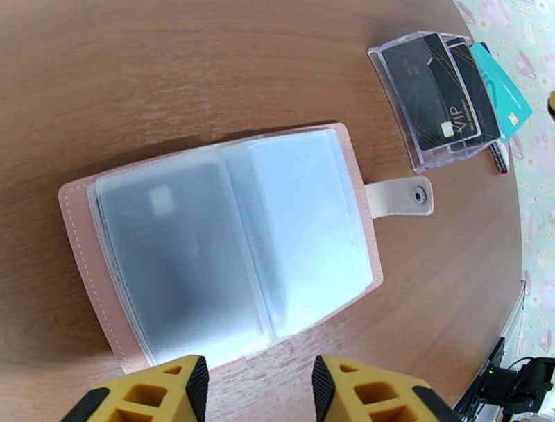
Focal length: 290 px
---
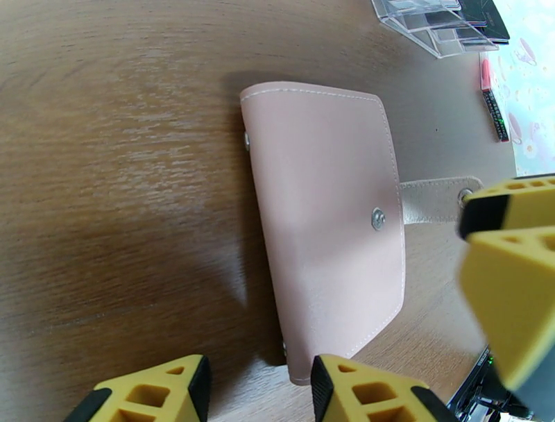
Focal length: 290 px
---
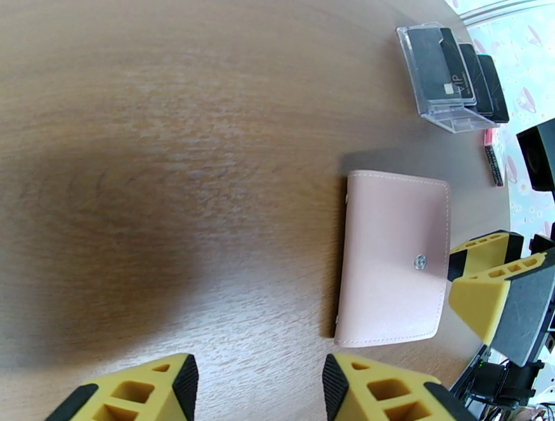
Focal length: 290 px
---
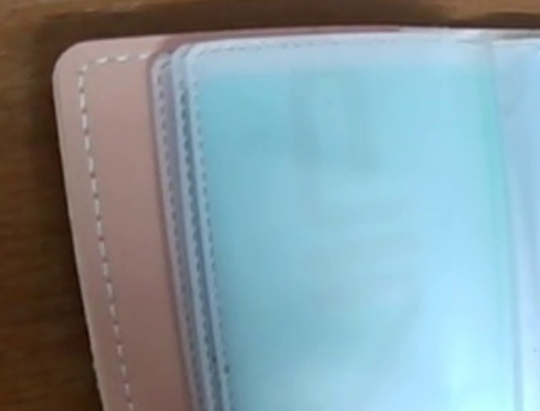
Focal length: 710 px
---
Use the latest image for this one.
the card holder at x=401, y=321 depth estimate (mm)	111
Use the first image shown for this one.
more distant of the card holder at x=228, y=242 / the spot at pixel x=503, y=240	spot at pixel x=503, y=240
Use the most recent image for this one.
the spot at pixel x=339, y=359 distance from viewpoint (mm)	107
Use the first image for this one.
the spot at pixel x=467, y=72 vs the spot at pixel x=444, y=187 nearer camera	spot at pixel x=467, y=72
